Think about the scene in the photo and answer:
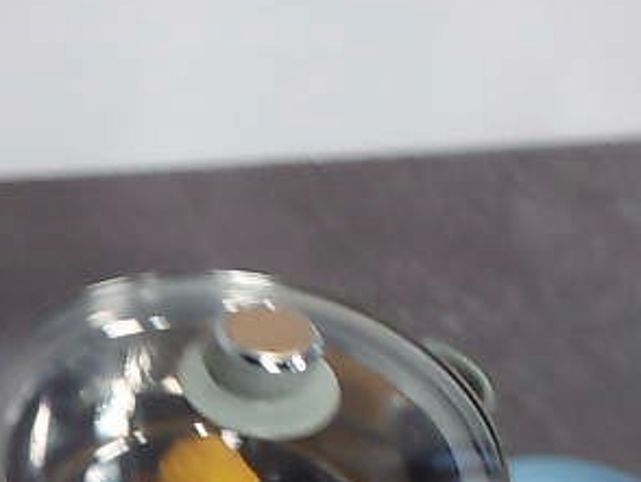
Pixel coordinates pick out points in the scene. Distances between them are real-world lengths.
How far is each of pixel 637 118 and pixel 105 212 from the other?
0.671 metres

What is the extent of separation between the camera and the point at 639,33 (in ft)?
3.633

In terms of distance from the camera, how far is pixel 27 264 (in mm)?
743

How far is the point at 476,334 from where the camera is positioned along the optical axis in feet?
2.561

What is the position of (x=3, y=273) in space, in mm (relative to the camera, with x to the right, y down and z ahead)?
(-235, 24, 729)

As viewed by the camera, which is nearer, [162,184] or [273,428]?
[273,428]

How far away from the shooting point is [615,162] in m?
1.123

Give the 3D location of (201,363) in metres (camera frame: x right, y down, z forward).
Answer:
(-0.050, 0.052, 0.414)

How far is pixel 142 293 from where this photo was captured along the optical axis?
0.505 meters

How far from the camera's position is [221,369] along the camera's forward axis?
39.9 cm

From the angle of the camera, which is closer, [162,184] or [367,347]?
[367,347]

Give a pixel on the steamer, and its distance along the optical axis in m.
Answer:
(66,474), 0.473 m

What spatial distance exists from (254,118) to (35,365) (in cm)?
53.1

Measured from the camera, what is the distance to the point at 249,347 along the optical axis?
1.289 ft

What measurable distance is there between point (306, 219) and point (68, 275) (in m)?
0.232

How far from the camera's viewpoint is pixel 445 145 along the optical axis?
107.9cm

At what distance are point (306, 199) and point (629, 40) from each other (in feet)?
1.429

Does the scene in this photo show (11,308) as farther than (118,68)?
No
